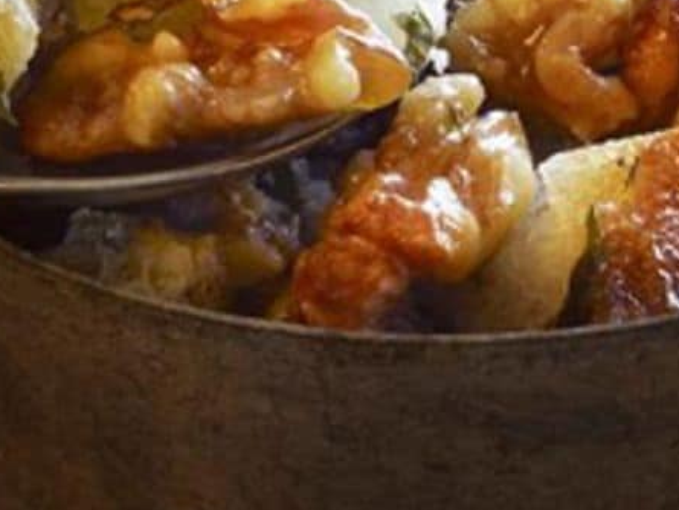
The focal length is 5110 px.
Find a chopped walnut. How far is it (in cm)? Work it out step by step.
Pixel: (209, 72)
Endpoints: (17, 109), (386, 38)
Size in the image = sqrt((386 - 17)^2 + (109 - 38)^2) = 376 px
Actual size ≈ 2.9 cm
Depth = focal length * actual size / size in the image = 5110 * 2.9 / 376 = 39.4 cm
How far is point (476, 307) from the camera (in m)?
0.394
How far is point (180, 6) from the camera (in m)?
0.395
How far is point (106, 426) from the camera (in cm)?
38.8
